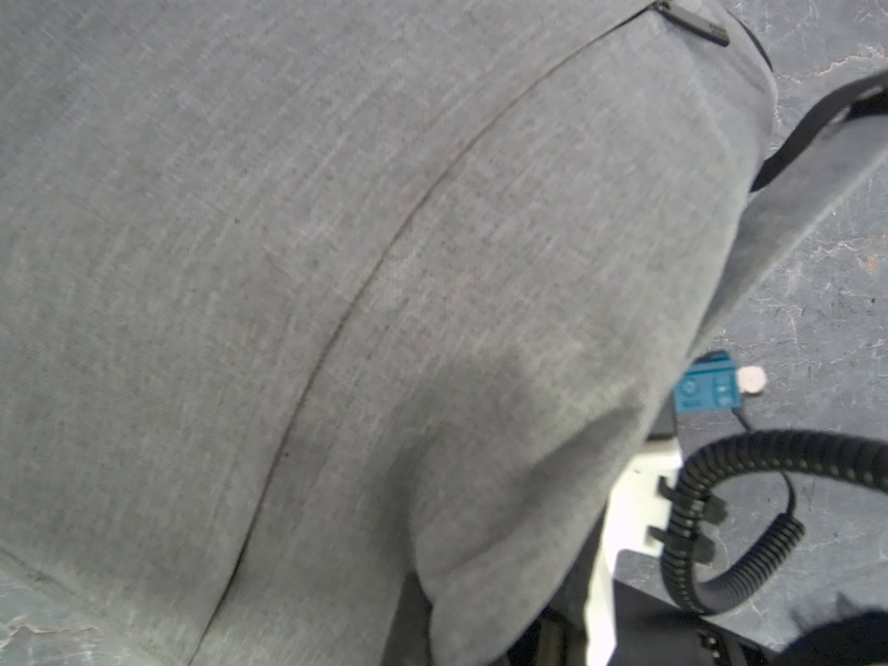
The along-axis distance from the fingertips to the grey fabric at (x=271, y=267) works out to 0.034 meters.
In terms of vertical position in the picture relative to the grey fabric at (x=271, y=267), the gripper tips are further down.
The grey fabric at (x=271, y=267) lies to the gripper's left.
